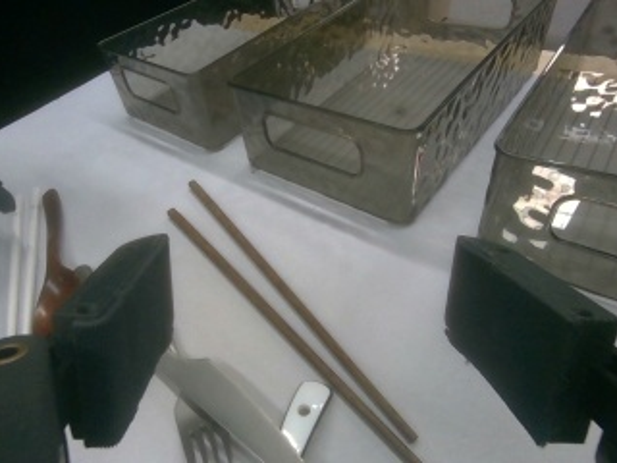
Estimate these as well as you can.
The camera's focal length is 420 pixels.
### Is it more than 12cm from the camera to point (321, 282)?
yep

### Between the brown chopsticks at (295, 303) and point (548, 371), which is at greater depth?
the brown chopsticks at (295, 303)

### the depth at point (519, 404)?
7.8cm

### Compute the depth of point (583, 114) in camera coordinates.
35.9cm

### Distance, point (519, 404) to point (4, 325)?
30.9cm

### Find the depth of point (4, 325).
26.6cm

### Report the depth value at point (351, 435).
20.2cm

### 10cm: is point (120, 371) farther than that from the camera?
nope

